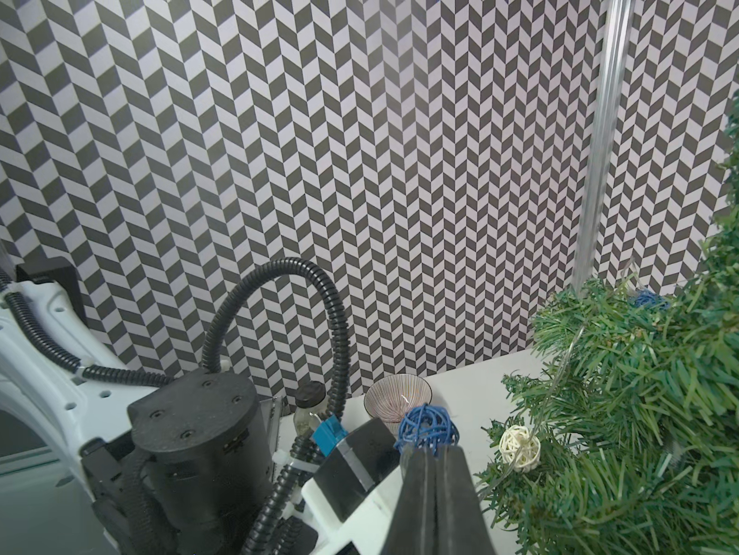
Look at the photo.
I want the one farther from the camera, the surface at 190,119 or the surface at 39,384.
surface at 190,119
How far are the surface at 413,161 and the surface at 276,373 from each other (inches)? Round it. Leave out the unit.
19
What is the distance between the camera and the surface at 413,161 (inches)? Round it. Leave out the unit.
23
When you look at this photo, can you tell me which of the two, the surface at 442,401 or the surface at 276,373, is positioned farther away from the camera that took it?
surface at 276,373
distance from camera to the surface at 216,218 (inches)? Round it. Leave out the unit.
22
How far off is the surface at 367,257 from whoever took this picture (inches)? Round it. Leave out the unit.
25
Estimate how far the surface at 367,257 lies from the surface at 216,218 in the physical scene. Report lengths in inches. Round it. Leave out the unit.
11
